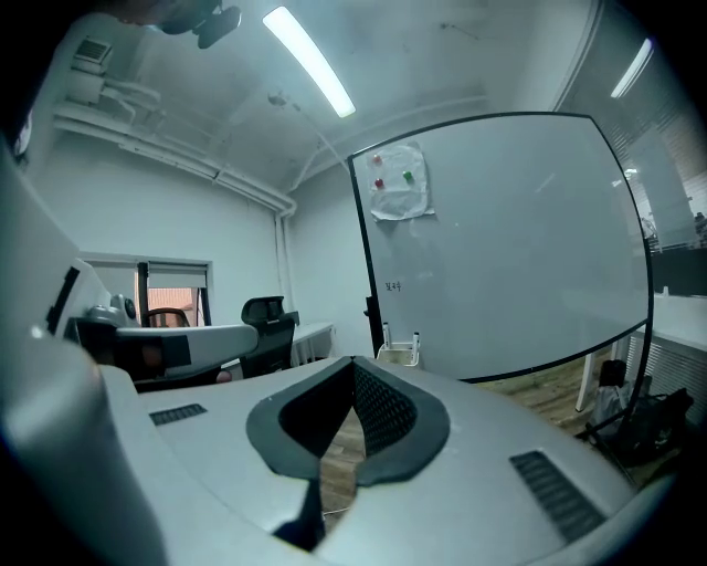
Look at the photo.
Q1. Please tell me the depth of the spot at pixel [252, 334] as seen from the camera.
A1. approximately 0.12 m

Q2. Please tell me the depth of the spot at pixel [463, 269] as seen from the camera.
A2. approximately 0.44 m

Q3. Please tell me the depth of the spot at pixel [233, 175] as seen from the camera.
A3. approximately 1.68 m

